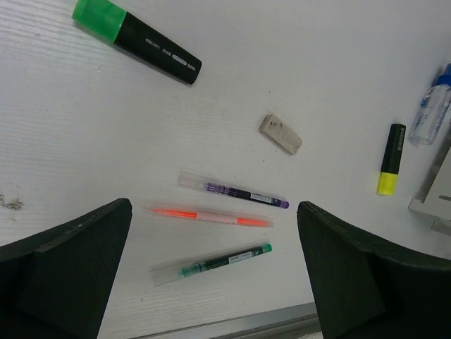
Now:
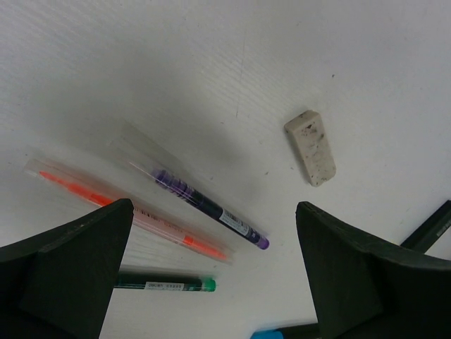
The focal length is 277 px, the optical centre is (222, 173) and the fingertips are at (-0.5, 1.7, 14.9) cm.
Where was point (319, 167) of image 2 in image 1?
[290, 141]
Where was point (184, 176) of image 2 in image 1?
[220, 182]
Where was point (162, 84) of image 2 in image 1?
[189, 139]
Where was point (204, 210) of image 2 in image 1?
[239, 196]
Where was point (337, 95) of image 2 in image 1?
[278, 100]
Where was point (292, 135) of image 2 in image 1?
[265, 132]
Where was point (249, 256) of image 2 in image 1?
[281, 217]
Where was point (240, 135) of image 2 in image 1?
[238, 146]
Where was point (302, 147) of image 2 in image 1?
[274, 135]
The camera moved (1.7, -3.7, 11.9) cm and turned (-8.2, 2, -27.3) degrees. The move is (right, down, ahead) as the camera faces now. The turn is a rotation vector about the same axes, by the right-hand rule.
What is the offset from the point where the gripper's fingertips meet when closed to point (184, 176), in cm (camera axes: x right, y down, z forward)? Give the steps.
Same point in image 1: (220, 182)
Lens distortion: small
Without the rotation = (220, 182) rotated by (8.2, -2, 27.3) degrees = (216, 139)
Shift in y = 139 - 176 = -37 px
Pixels from centre = 139 - 173 = -34 px
Depth = (focal length · move down - pixels from centre · move ahead) / shift = (277 · (-3.7) - (-34) · 11.9) / (-37) = (-1024.9 - (-404.6)) / (-37) = -620.3 / (-37) = 16.8 cm
Right of the camera = (x - centre x) · depth / focal length = (184 - 222) · 16.8 / 277 = -2.3 cm
Down from the camera = (y - centre y) · depth / focal length = (176 - 173) · 16.8 / 277 = 0.2 cm
Offset = (right, down, depth) - fingertips = (-2.3, 0.2, 16.8) - (-0.5, 1.7, 14.9) = (-1.8, -1.5, 1.9) cm
Would the fingertips close on that exact spot? no
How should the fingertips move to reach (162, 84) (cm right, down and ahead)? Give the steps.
Same point in image 1: (189, 139)
Lens distortion: small
Without the rotation = (189, 139) rotated by (8.2, -2, 27.3) degrees = (208, 85)
Shift in x = 208 - 162 = 46 px
Pixels from centre = 208 - 222 = -14 px
Depth = (focal length · move right - pixels from centre · move ahead) / shift = (277 · 1.7 - (-14) · 11.9) / 46 = (470.9 - (-166.6)) / 46 = 637.5 / 46 = 13.9 cm
Right of the camera = (x - centre x) · depth / focal length = (162 - 222) · 13.9 / 277 = -3.0 cm
Down from the camera = (y - centre y) · depth / focal length = (84 - 173) · 13.9 / 277 = -4.5 cm
Offset = (right, down, depth) - fingertips = (-3.0, -4.5, 13.9) - (-0.5, 1.7, 14.9) = (-2.5, -6.2, -1.0) cm
Would the fingertips close on that exact spot? no
